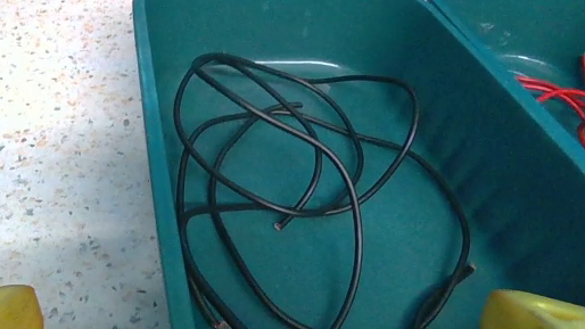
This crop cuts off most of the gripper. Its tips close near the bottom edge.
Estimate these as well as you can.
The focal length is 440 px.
> By how much, and which way, is the teal bin @ (306, 21) off to the side of the gripper?
2.8 centimeters right, roughly.
> The teal bin @ (306, 21): how far above or below the gripper axis, as the wrist camera sees it?
Should be 1.9 centimeters up.
> How far forward, along the gripper's axis, is the teal bin @ (306, 21) from the tips of the jaws?
Looks like 21.6 centimeters.
